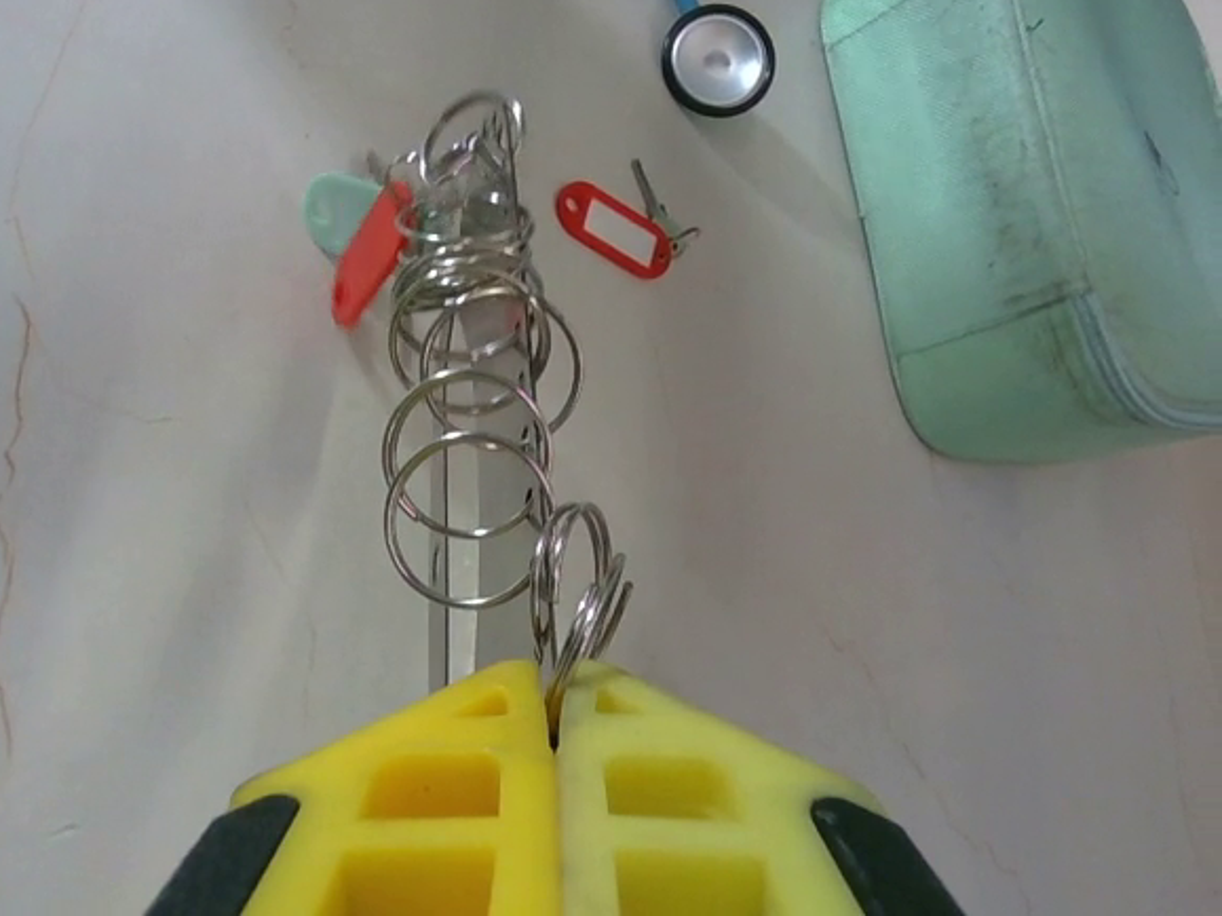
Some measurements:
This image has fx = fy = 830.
Is the flat grey strip's center x pixel coordinate less than the round metal disc's?
yes

If the round metal disc got shoved away from the flat grey strip, would it move to the right from the camera's view?
yes

Reading the picture as a north-up map, is the pale green tag at pixel (328, 214) further north than the round metal disc?
no

If you index the photo as a matrix with rows counted from the top, does the pale green tag at pixel (328, 214) sit in a later row than the round metal disc?
yes

